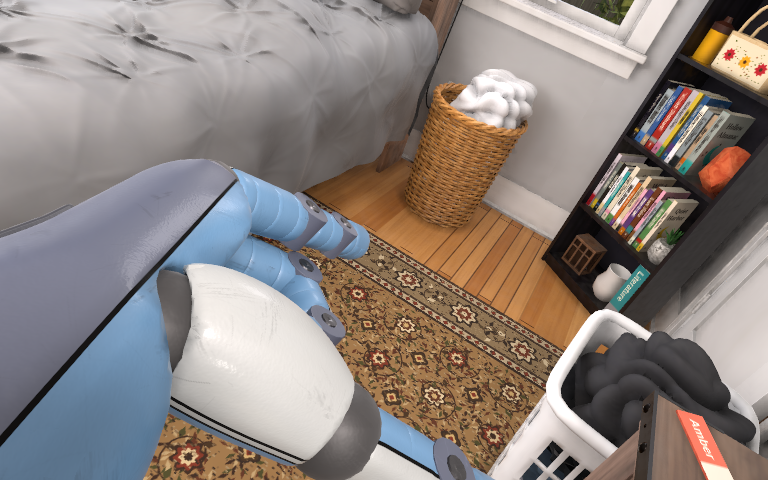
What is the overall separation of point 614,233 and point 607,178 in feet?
0.701

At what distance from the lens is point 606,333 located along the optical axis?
112.8 centimetres

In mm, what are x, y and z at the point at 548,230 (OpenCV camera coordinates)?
(758, -44, 2309)

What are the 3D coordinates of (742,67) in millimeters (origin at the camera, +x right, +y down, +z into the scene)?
(1061, -511, 1483)

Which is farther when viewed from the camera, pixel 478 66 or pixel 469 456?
pixel 478 66

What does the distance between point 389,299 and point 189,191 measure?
1.590m

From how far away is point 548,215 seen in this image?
89.74 inches

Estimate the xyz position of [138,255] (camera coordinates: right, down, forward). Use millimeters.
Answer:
(-37, 2, 75)

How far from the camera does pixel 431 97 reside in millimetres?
2328

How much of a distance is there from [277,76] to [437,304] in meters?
0.925

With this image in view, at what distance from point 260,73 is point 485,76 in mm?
989

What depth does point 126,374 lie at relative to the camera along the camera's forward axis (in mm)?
63

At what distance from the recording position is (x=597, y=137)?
6.743 feet

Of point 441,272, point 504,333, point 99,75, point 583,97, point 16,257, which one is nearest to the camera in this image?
point 16,257

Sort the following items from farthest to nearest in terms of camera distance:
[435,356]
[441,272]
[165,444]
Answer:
[441,272] → [435,356] → [165,444]

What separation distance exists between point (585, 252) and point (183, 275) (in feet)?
6.946

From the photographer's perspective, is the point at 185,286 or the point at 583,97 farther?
the point at 583,97

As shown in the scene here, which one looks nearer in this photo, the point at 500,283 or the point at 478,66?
the point at 500,283

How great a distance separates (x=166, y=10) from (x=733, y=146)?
68.86 inches

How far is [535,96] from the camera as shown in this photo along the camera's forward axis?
191.6 centimetres

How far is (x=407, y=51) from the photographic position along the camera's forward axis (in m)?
1.706

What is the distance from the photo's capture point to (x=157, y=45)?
1065 millimetres

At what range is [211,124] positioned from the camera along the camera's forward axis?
3.423ft
